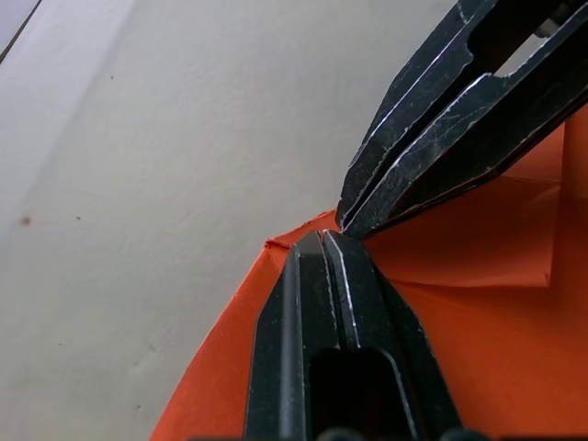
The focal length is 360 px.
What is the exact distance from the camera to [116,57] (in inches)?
5.72

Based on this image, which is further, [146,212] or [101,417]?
[146,212]

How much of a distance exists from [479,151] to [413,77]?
2.5 centimetres

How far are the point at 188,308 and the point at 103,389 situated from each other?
1.22 inches

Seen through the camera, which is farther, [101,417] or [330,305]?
[101,417]

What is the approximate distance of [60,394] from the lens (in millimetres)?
100

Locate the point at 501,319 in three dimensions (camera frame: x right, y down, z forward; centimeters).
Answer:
(5.2, 2.5, 9.0)

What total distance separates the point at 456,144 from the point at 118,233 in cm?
10.2

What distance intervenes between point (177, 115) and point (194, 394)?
9.3 centimetres

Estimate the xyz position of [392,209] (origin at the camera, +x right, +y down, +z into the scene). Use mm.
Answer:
(23, -2, 86)

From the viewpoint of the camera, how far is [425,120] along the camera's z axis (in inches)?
3.23

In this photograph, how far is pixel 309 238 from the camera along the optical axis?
9.5cm

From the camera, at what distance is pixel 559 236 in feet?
0.290

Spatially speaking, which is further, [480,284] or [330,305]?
[480,284]

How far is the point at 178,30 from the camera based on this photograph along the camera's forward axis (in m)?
0.145

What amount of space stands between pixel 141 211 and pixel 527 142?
0.108 metres

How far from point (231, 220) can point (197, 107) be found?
0.156 ft

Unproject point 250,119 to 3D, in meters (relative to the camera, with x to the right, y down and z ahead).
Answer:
(-0.015, -0.035, 0.126)

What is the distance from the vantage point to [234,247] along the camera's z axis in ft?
0.356

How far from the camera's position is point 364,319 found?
2.44 inches

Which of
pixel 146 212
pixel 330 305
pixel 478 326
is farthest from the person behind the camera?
pixel 146 212

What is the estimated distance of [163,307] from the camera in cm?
10.4

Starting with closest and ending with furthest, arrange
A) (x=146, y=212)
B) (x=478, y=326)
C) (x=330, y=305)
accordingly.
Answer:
(x=330, y=305) < (x=478, y=326) < (x=146, y=212)
